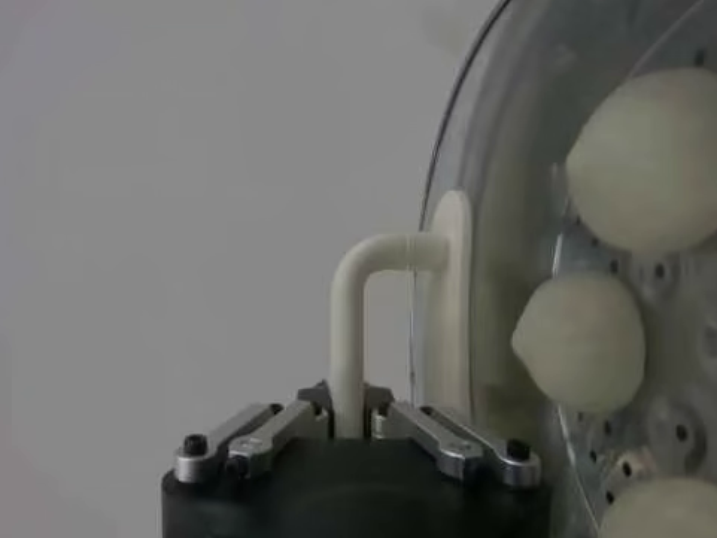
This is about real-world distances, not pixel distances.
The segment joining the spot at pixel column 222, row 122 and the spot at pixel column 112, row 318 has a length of 24.6 cm.
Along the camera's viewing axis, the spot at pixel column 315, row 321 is 53.1 cm out.
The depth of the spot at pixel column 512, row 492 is 14.5 cm.
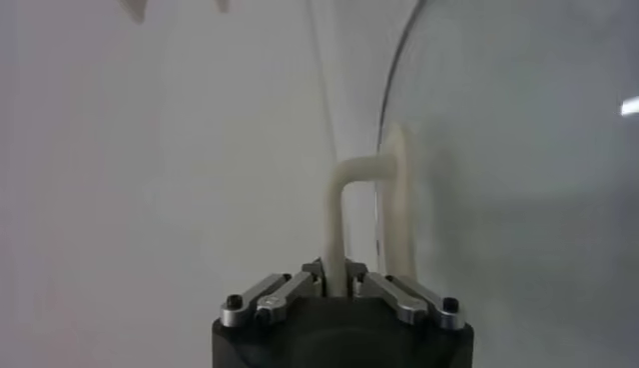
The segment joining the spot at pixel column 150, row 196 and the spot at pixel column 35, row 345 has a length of 27.4 cm.
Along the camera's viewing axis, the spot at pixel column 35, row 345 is 49.4 cm out.
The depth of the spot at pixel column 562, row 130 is 12.9 cm.
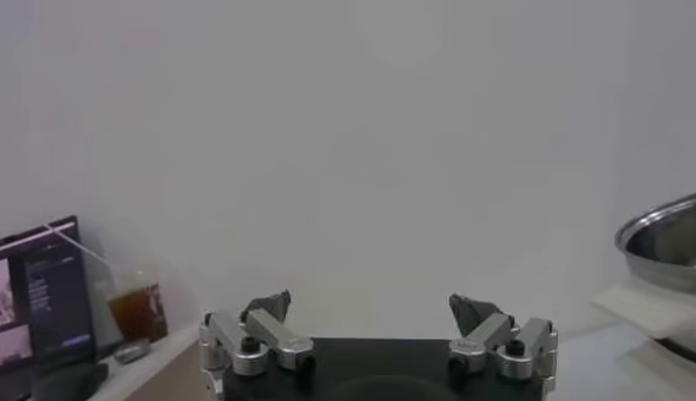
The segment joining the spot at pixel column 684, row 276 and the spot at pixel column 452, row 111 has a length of 43.1 cm.
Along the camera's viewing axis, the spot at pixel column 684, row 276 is 27.4 cm out.
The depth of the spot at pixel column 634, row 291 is 31.3 cm.
